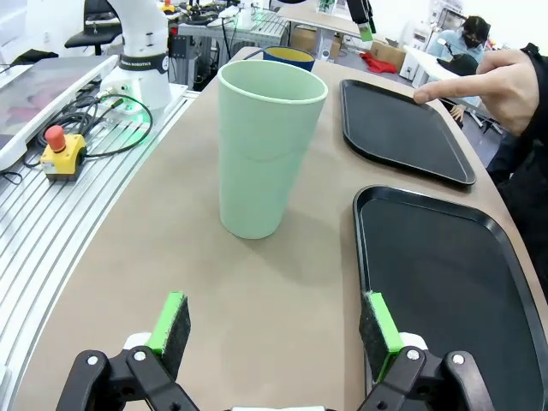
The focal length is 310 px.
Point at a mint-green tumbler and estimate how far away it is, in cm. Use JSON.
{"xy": [271, 100], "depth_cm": 19.8}
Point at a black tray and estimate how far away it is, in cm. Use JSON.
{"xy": [442, 263], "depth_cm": 32.7}
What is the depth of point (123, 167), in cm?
56.6
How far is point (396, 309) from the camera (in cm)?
27.4
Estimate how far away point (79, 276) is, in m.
0.24
